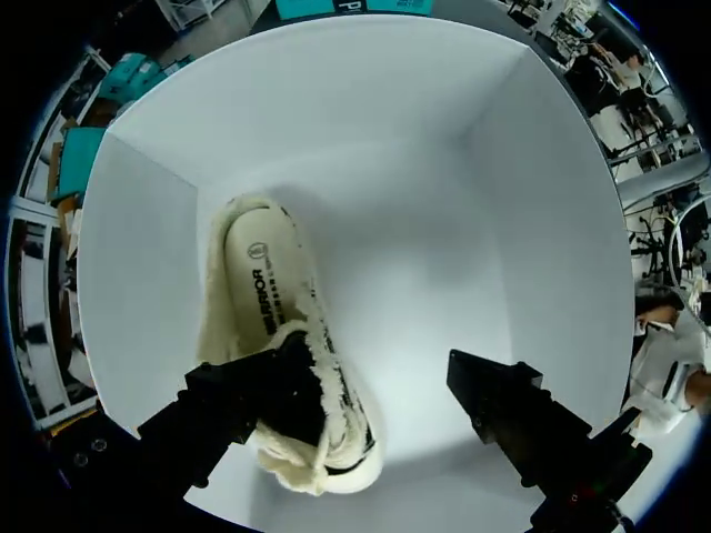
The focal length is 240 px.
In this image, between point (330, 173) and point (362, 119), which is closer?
point (362, 119)

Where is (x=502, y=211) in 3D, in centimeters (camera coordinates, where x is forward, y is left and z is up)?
(17.9, -12.7, 5.5)

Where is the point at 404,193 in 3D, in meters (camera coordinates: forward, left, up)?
(0.195, -0.038, 0.069)

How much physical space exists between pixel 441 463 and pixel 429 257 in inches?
8.85

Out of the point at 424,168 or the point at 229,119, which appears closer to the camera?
the point at 229,119

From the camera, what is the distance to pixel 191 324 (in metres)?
0.16

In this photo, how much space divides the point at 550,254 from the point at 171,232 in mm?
297

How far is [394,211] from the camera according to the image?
19.3 centimetres

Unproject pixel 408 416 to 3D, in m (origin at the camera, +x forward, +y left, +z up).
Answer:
(0.185, -0.043, -0.133)

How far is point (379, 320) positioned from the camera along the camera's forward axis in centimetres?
18.7

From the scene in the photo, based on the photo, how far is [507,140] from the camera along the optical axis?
144 millimetres

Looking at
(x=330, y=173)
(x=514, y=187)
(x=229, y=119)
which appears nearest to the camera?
(x=229, y=119)

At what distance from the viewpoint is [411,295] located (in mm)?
190

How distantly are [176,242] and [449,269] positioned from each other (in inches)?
9.42

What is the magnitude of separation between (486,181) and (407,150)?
0.08 meters

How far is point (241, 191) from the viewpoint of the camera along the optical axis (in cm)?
18.5

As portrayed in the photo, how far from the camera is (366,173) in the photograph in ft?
0.64

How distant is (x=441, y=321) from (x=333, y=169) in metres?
0.16

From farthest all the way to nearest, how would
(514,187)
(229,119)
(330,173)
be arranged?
(330,173)
(514,187)
(229,119)

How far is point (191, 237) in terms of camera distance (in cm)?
17.4

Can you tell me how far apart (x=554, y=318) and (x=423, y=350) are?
114mm

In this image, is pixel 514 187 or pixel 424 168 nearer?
pixel 514 187

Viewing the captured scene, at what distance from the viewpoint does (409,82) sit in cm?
12.7
